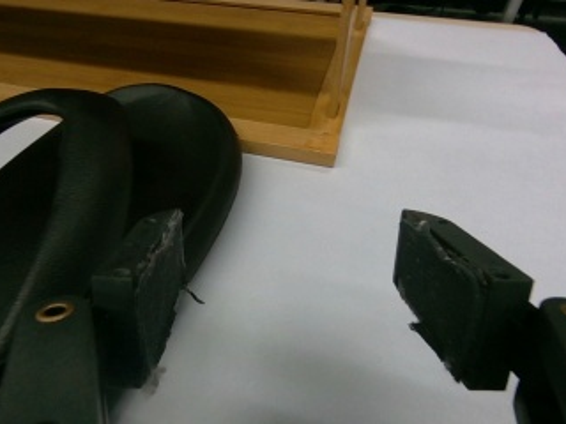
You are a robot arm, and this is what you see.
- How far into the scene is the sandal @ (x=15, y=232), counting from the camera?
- 14.5 cm.
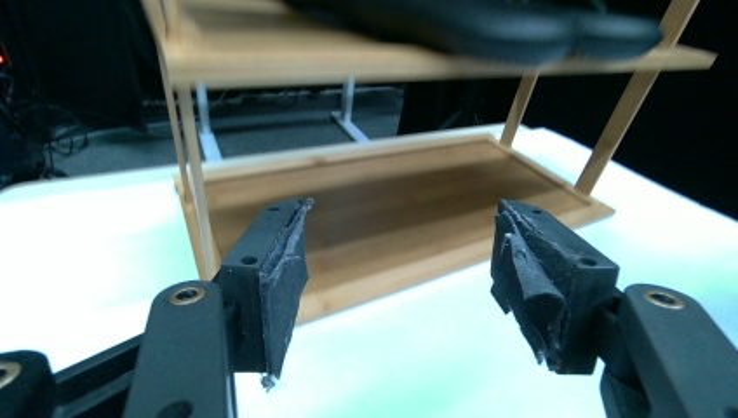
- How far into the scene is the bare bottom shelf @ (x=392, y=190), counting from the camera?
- 43.7 cm.
